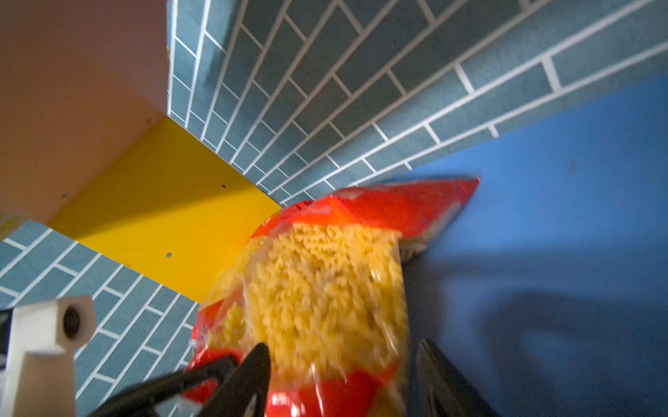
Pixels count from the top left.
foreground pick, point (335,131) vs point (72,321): point (72,321)
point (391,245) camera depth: 149 mm
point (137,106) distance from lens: 287 mm
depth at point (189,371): 147 mm
